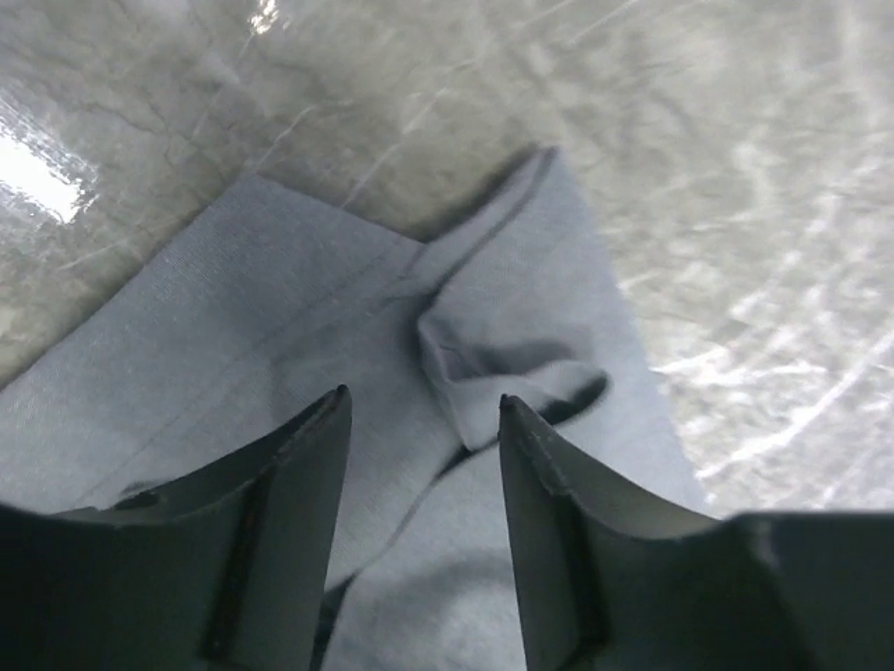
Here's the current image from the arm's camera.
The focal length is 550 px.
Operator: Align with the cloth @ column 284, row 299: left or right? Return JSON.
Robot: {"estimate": "left"}
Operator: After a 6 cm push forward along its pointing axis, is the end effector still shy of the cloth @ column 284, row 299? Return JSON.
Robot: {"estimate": false}
